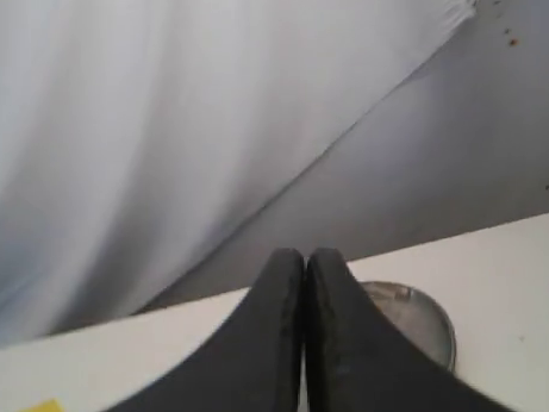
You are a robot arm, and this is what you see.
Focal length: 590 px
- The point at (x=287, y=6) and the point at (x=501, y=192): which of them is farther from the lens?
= point at (x=501, y=192)
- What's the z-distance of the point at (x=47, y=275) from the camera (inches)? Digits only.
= 39.5
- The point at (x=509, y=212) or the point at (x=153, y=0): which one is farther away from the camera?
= point at (x=509, y=212)
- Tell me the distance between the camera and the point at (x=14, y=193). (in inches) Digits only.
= 36.7
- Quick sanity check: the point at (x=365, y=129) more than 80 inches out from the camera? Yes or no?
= No.
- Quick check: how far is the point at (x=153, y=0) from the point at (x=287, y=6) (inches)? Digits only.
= 6.9
